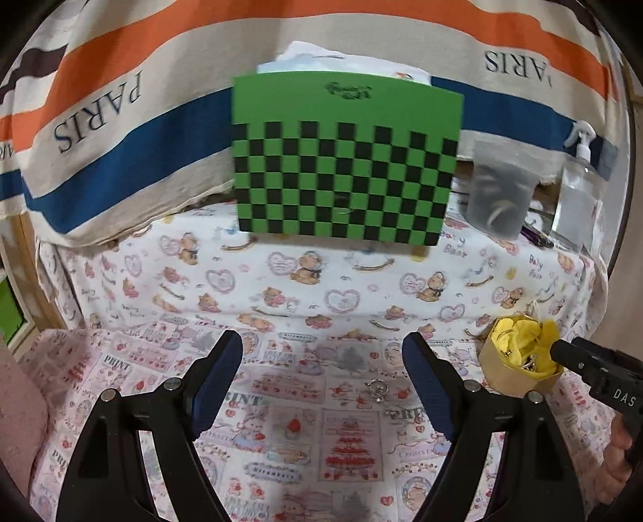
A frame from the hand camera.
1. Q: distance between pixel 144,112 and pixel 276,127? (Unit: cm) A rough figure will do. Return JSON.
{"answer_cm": 14}
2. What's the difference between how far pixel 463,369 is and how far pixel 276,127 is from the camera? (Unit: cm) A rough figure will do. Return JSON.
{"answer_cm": 9}
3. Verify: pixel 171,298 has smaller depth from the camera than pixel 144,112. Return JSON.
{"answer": false}
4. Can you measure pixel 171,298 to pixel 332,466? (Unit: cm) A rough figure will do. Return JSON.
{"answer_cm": 27}
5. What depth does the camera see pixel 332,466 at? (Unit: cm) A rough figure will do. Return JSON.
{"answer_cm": 15}
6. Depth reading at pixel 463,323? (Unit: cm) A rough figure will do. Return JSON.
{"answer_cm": 27}
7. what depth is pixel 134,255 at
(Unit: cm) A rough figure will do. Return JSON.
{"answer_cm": 25}
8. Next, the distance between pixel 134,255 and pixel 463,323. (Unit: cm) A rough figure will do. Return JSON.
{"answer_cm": 43}
